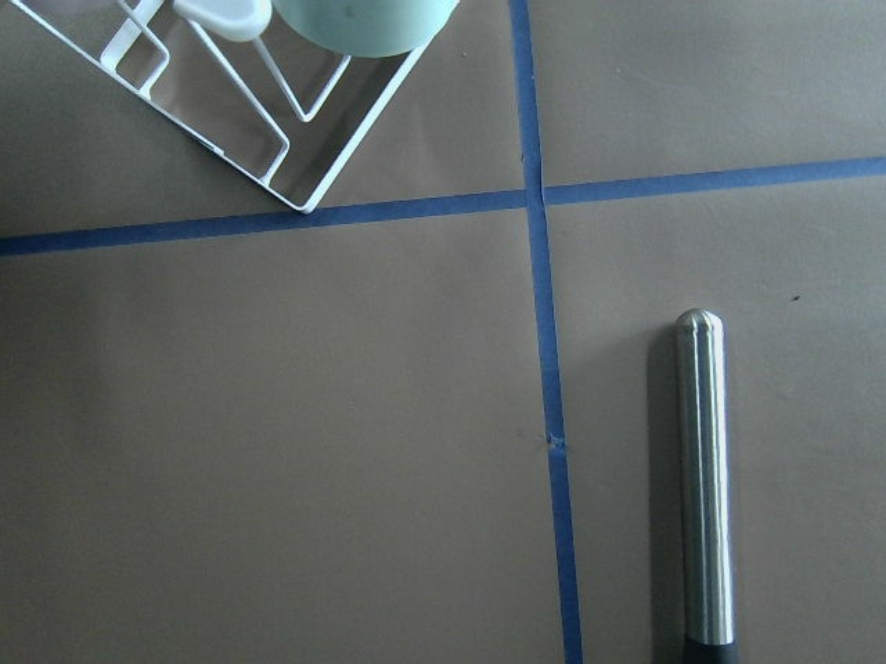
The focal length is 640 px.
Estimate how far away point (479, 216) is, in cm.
34.3
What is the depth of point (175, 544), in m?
0.35
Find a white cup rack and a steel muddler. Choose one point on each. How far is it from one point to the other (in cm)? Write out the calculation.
White cup rack: pixel (237, 97), depth: about 33.7 cm
Steel muddler: pixel (702, 483), depth: about 34.0 cm
Difference across the image: about 31.8 cm
Depth difference = 34.0 - 33.7 = 0.3 cm
Straight-line distance = sqrt(difference across the image^2 + depth difference^2) = sqrt(31.8^2 + 0.3^2) = 31.8 cm
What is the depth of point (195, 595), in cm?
34.9
